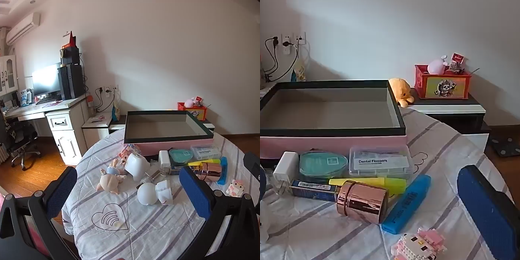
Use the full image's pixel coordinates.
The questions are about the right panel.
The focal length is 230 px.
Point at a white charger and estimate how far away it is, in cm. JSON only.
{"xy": [285, 167], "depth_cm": 29.5}
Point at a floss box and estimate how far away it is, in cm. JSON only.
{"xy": [381, 164], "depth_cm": 30.9}
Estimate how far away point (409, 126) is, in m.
0.454
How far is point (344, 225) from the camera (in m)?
0.246
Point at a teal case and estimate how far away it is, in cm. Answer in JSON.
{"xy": [321, 164], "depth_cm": 31.5}
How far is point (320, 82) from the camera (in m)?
0.557
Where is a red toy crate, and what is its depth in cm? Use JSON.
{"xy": [442, 82], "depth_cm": 132.2}
